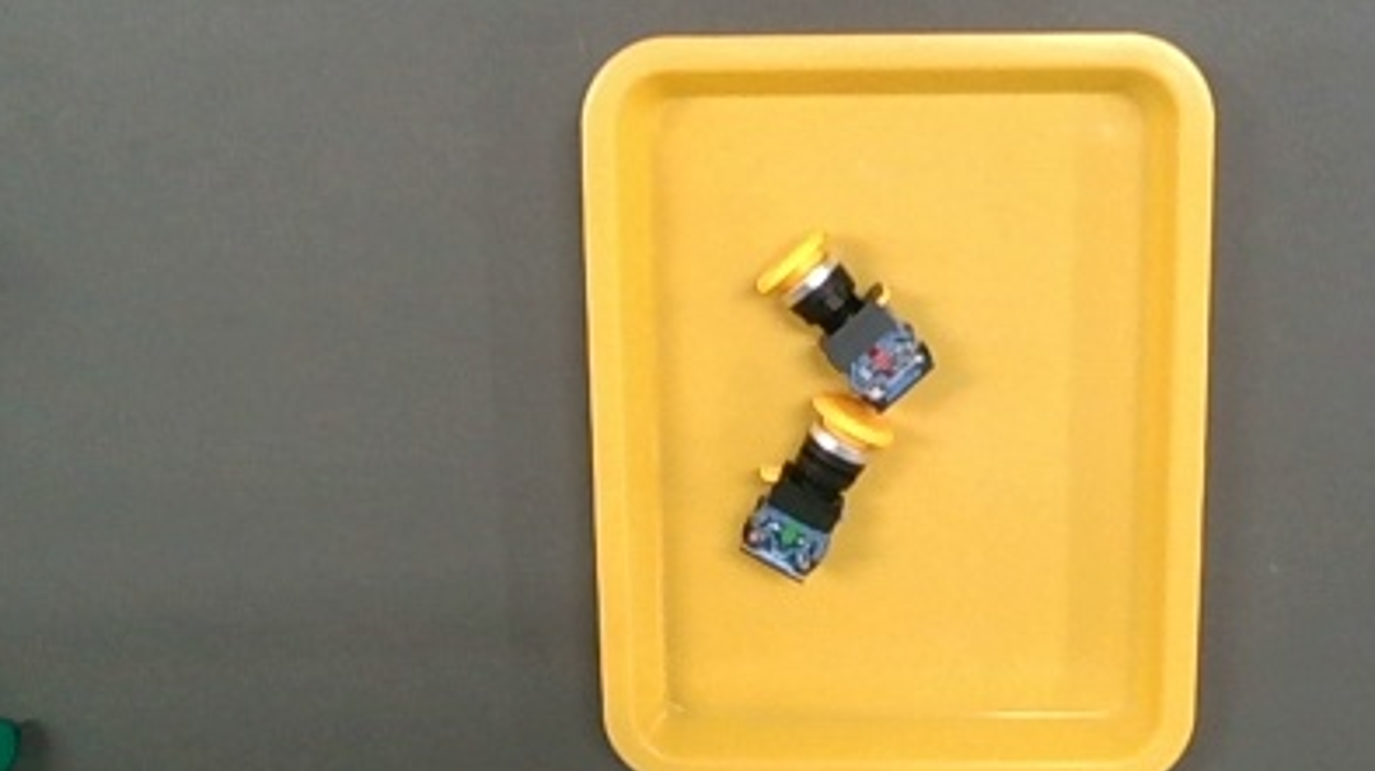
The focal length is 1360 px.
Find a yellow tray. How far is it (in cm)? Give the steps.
Pixel: (1048, 566)
Edge pixels: (591, 413), (1205, 413)
Size in the image = 1205 − 591 = 614 px
True size ≈ 26.5 cm
Depth = focal length × true size / size in the image = 1360 × 26.5 / 614 = 58.7 cm
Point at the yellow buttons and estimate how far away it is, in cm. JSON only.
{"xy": [804, 497], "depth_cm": 59.0}
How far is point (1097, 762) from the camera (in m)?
0.603
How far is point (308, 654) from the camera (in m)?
0.644
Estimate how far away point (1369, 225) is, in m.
0.592
